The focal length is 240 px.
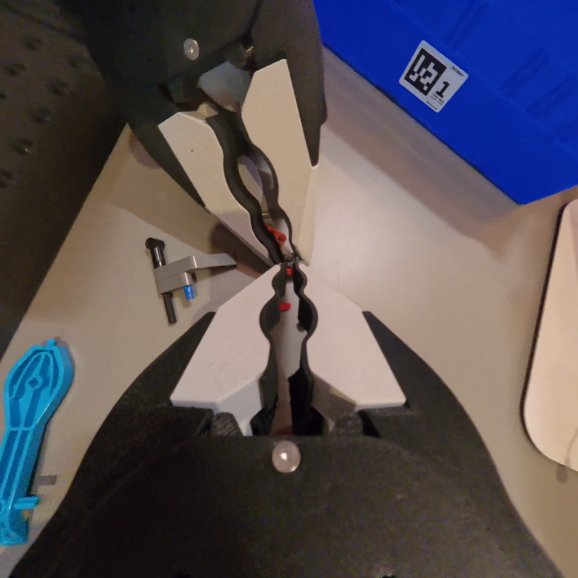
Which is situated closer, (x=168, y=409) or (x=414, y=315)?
(x=168, y=409)

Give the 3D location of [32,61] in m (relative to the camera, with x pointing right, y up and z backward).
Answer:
(-0.153, 0.136, -0.145)

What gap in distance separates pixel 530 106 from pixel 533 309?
0.15 meters

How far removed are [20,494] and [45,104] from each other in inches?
8.30

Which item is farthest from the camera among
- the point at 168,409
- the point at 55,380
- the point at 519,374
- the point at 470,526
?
the point at 519,374

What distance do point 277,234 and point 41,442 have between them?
0.18 m

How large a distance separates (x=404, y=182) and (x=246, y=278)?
0.495 ft

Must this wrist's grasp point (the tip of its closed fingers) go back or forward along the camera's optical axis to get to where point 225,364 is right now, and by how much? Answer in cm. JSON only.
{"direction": "back", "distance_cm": 7.9}

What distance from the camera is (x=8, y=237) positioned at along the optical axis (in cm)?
13.1

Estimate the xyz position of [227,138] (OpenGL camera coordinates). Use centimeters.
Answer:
(-3.0, 7.3, -11.8)

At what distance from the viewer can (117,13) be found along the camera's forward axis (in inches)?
3.47

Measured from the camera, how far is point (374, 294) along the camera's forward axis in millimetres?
178

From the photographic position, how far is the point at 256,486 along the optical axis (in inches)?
1.78

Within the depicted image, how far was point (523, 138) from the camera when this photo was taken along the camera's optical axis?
172mm

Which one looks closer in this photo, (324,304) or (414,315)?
(324,304)

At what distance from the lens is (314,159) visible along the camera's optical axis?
11.3 cm

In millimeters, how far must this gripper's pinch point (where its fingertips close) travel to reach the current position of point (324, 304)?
60

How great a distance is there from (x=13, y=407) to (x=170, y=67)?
17.8 centimetres

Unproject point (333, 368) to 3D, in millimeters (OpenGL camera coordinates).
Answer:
(13, -24, -72)

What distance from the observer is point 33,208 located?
136 millimetres

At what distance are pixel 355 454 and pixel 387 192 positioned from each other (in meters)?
0.19

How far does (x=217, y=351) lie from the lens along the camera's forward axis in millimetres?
77

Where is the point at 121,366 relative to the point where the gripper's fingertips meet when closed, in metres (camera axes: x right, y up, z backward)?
(-0.100, -0.061, 0.008)

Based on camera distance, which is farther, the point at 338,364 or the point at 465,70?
the point at 465,70

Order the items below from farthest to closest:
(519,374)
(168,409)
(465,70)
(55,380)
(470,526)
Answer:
(519,374), (465,70), (55,380), (168,409), (470,526)

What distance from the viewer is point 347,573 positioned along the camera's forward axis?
0.04 m

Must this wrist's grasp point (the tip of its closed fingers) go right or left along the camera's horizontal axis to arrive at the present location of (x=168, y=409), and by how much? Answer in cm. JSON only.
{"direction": "left", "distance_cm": 3.1}
